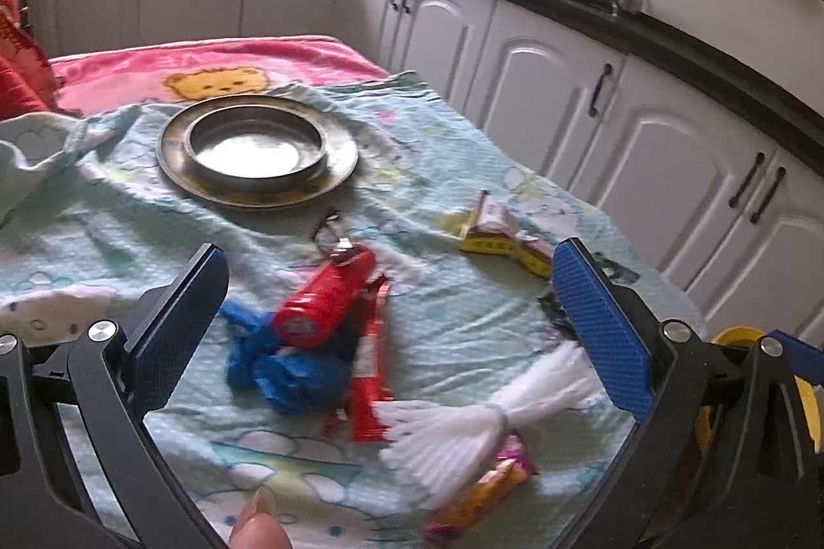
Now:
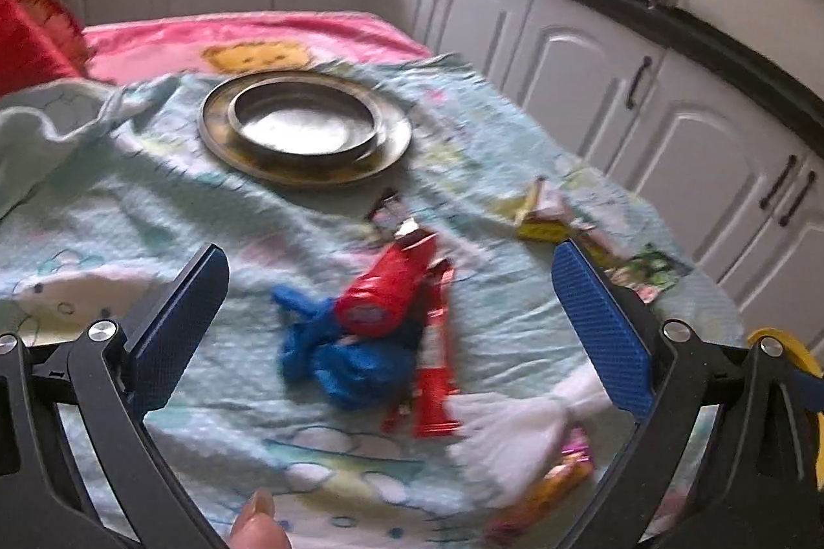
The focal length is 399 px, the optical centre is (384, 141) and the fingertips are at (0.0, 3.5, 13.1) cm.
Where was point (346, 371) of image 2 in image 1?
[283, 379]
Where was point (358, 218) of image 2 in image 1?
[303, 238]
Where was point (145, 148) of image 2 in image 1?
[108, 176]
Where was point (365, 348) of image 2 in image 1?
[301, 359]
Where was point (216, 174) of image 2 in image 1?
[171, 200]
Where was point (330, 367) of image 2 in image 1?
[269, 376]
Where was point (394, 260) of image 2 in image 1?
[330, 277]
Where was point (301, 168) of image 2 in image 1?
[250, 191]
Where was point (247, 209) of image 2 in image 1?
[199, 231]
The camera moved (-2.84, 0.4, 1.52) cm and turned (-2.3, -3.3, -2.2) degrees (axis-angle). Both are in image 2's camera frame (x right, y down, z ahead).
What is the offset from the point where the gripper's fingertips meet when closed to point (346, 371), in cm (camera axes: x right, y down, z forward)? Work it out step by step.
Match in image 1: (283, 379)
Lens distortion: too large to triangulate
Depth by eye: about 16.7 cm
Right of the camera: about -1.8 cm
Down from the camera: about 11.0 cm
Offset = (right, down, depth) - fingertips = (-1.8, 11.0, 16.7) - (0.0, 3.5, 13.1) = (-1.8, 7.5, 3.6) cm
Between the fingers? no
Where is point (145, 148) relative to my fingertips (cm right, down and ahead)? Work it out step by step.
Match in image 1: (108, 176)
Lens distortion: too large to triangulate
Depth by eye: about 27.4 cm
Right of the camera: about -18.8 cm
Down from the camera: about 0.6 cm
Offset = (right, down, depth) - fingertips = (-18.8, 0.6, 27.4) - (0.0, 3.5, 13.1) = (-18.8, -2.9, 14.3) cm
Between the fingers? no
